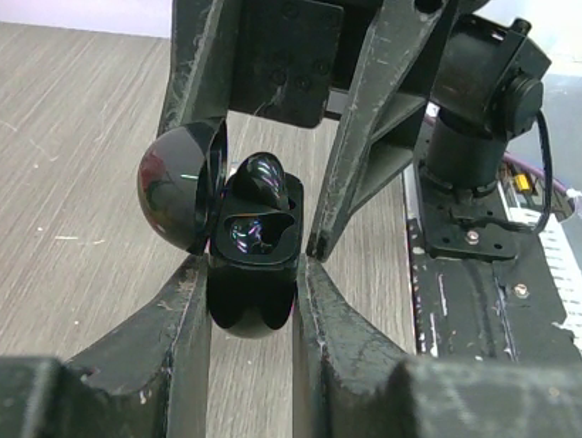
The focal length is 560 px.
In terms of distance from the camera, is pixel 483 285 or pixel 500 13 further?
pixel 483 285

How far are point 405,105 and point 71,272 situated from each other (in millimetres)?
299

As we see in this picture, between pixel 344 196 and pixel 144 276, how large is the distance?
0.280 m

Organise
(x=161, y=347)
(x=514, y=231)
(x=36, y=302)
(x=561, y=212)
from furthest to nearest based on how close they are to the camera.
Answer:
1. (x=561, y=212)
2. (x=514, y=231)
3. (x=36, y=302)
4. (x=161, y=347)

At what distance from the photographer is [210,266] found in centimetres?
12.1

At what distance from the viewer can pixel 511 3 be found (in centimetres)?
39.2

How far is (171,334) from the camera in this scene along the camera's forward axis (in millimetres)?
90

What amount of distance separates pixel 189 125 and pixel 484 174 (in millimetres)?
391

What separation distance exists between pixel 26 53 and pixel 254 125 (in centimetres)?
31.8

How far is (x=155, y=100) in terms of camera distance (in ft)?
1.937

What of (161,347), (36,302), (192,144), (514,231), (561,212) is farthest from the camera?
(561,212)

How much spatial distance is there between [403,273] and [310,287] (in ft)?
1.048

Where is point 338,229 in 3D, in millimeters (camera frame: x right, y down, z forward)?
(13, 3, 156)

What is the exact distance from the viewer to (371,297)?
405 mm

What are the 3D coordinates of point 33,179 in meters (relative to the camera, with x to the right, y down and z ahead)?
(-0.226, -0.034, 0.472)

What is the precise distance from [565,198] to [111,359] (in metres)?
0.513

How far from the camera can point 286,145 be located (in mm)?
542

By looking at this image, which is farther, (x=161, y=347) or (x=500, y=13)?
(x=500, y=13)

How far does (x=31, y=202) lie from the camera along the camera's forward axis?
0.450 m

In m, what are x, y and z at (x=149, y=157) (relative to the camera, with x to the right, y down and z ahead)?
(-0.031, -0.014, 0.122)

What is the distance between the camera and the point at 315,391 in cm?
7.8

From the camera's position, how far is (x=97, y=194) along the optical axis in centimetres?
46.6

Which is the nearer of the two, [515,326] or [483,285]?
[515,326]
